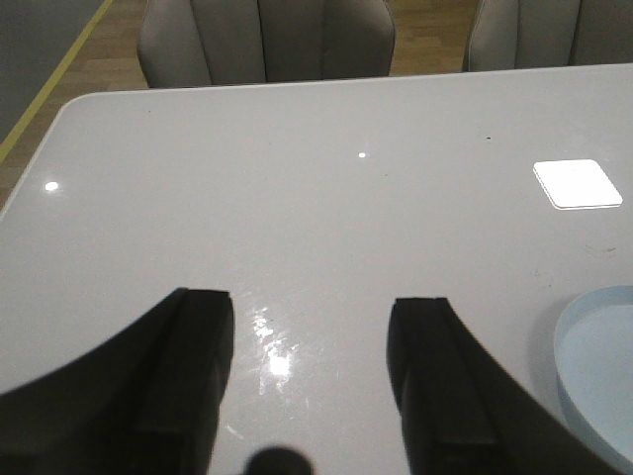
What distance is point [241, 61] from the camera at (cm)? 103.2 cm
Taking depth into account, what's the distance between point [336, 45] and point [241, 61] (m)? 0.204 m
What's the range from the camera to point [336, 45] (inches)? 39.3 in
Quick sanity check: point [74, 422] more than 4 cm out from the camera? Yes
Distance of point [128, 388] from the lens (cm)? 7.6 cm
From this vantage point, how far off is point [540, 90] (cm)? 75.6 cm
